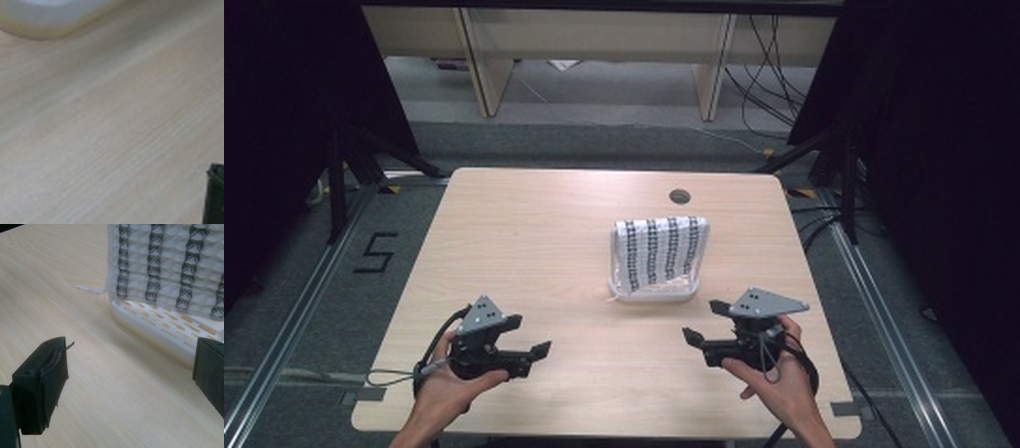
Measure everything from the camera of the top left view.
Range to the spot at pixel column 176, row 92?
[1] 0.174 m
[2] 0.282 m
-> [2] 0.282 m
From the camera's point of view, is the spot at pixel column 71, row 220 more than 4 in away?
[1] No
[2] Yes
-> [2] Yes
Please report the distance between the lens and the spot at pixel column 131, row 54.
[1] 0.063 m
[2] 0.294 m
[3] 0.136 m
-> [2] 0.294 m
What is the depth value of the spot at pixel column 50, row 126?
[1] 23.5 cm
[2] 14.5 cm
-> [1] 23.5 cm
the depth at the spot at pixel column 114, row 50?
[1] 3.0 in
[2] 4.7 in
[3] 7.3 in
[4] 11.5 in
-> [4] 11.5 in
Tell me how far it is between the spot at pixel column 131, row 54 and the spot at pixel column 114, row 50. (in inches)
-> 0.4 in
